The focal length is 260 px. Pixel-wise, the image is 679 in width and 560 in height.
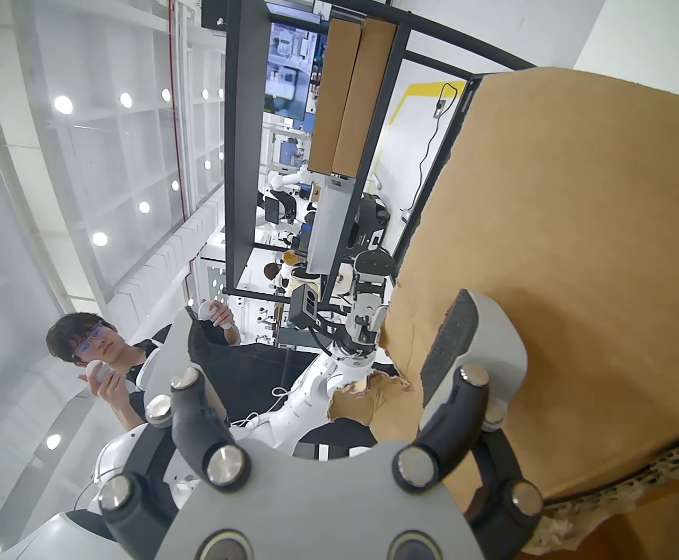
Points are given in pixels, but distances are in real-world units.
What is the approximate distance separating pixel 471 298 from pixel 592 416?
56mm

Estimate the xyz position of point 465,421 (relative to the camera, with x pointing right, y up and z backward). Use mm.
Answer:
(34, -38, -66)

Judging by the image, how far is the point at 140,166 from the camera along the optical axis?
3967mm

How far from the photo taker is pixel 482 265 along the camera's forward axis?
116 millimetres

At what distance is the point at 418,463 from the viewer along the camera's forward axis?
2.14 inches

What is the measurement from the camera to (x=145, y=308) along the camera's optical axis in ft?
12.83

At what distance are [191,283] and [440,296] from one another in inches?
209.87

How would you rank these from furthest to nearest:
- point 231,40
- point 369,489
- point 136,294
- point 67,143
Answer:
1. point 136,294
2. point 67,143
3. point 231,40
4. point 369,489

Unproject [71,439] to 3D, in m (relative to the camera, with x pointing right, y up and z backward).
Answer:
(-3.039, -1.847, -2.702)

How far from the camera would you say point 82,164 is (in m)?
3.09

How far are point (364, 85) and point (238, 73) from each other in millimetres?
255

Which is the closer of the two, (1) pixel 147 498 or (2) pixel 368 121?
(1) pixel 147 498

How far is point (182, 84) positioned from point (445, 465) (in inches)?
218.26

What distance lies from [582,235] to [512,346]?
0.157 feet

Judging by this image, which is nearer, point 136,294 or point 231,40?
point 231,40

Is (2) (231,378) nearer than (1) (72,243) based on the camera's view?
Yes

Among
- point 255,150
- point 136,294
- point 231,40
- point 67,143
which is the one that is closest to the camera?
point 231,40

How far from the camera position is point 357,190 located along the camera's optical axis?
0.62m

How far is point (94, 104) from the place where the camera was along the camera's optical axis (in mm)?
3062

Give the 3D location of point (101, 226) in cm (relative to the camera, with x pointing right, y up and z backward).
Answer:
(-332.6, 74.1, -346.8)

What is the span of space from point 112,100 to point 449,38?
4.84m

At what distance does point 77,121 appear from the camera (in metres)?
2.91

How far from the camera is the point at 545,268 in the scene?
0.09 m
